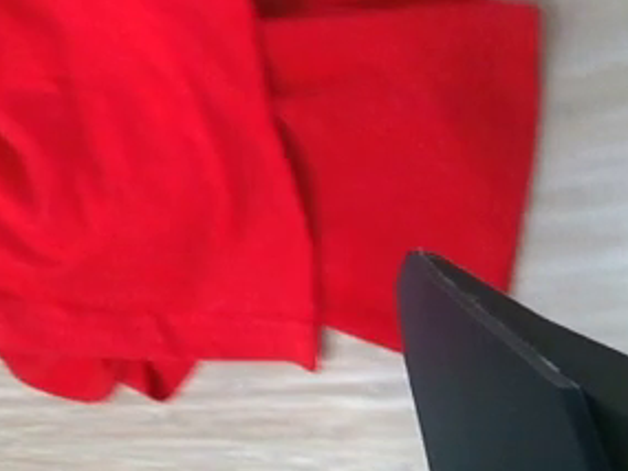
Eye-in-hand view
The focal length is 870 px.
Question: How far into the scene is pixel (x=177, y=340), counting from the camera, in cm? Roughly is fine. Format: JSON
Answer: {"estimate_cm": 37}

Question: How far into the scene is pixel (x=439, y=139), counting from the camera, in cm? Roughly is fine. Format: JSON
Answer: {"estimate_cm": 30}

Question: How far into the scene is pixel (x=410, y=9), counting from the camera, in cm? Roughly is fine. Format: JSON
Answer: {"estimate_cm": 28}

